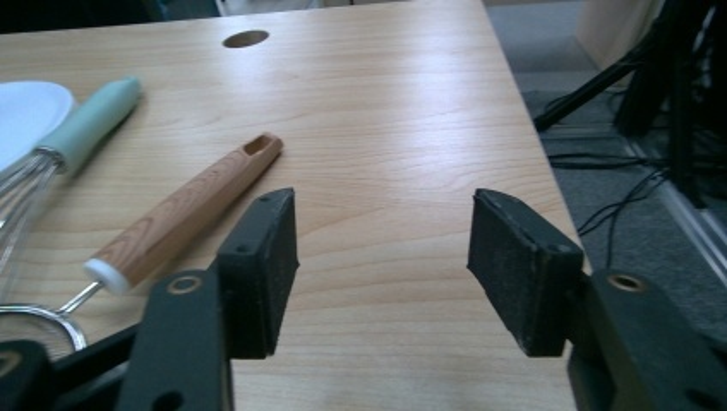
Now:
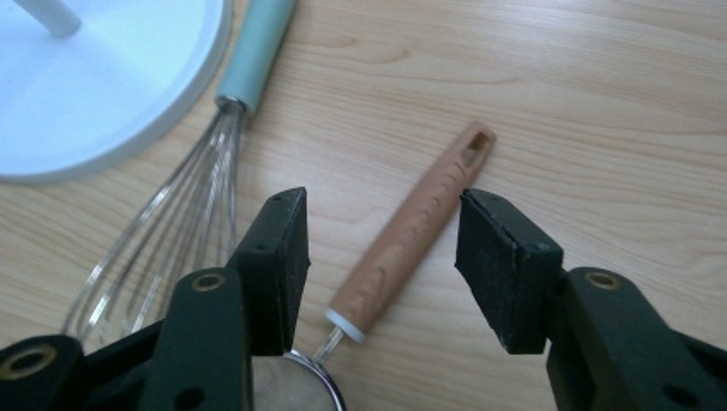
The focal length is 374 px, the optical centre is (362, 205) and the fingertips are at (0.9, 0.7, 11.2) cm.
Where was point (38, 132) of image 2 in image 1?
out of view
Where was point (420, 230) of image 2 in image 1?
[196, 191]
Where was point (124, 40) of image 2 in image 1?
out of view
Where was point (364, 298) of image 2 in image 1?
[125, 241]
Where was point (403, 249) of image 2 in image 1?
[175, 203]
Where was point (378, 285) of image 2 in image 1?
[143, 230]
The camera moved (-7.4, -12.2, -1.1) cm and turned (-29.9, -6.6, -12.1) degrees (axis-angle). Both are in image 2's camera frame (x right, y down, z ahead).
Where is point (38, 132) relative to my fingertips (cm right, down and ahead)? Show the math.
Same point in image 1: out of view, so can't triangulate
Depth ≈ 21.8 cm
Right of the camera ≈ -19.1 cm
Down from the camera ≈ -4.3 cm
From the fingertips = (right, down, depth) - fingertips = (-19.1, -4.3, 21.8) - (0.9, 0.7, 11.2) = (-20.0, -5.0, 10.6) cm
Between the fingers? no
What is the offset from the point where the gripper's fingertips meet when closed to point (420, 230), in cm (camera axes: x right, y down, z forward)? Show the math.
Same point in image 1: (196, 191)
Lens distortion: small
With the camera's turn undone = (196, 191) rotated by (29.9, 6.6, 12.1) degrees = (249, -60)
Disparity in y = -60 - 230 = -290 px
Pixels from centre = -60 - 205 = -265 px
Depth = (focal length · move down - pixels from centre · move ahead) / disparity = (374 · (-12.2) - (-265) · (-1.1)) / (-290) = (-4562.8 - 291.5) / (-290) = -4854.3 / (-290) = 16.7 cm
Right of the camera = (x - centre x) · depth / focal length = (420 - 362) · 16.7 / 374 = 2.6 cm
Down from the camera = (y - centre y) · depth / focal length = (230 - 205) · 16.7 / 374 = 1.1 cm
From the fingertips = (right, down, depth) - fingertips = (2.6, 1.1, 16.7) - (0.9, 0.7, 11.2) = (1.7, 0.4, 5.5) cm
Between the fingers? no
